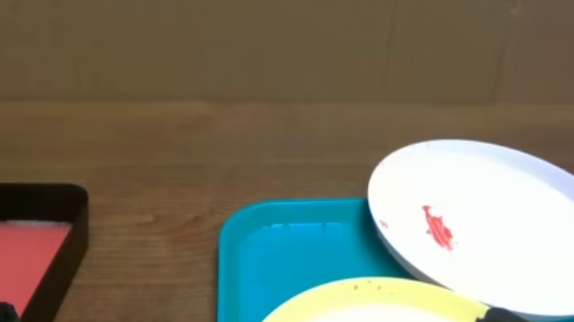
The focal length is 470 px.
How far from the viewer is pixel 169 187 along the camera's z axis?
0.430 meters

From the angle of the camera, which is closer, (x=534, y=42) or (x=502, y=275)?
(x=502, y=275)

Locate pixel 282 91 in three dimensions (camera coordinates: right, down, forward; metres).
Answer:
(-0.007, -0.091, 0.613)

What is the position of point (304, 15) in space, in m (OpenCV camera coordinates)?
(0.020, -0.175, 0.565)

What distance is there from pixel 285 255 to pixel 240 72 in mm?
310

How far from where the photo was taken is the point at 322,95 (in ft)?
2.030

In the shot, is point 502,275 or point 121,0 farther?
point 121,0

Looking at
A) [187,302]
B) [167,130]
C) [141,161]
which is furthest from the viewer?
[167,130]

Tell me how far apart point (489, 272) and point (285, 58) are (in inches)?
14.11

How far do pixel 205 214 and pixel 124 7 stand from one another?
302 millimetres

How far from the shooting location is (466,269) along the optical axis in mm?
337

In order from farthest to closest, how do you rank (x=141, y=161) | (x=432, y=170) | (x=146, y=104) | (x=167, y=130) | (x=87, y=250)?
(x=146, y=104)
(x=167, y=130)
(x=141, y=161)
(x=432, y=170)
(x=87, y=250)

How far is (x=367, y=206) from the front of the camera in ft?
1.306

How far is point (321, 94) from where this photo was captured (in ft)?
2.030

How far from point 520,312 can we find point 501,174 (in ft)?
0.501

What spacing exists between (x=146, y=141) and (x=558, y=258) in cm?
39.6

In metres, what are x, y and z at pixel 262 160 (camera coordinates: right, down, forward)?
(-0.026, -0.001, 0.480)

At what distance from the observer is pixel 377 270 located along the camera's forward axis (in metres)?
0.344

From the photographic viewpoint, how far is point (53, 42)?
0.563 m

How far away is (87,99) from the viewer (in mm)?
603

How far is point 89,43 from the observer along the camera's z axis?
0.566 m

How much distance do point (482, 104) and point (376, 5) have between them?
192 millimetres

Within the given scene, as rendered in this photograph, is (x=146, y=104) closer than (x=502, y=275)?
No
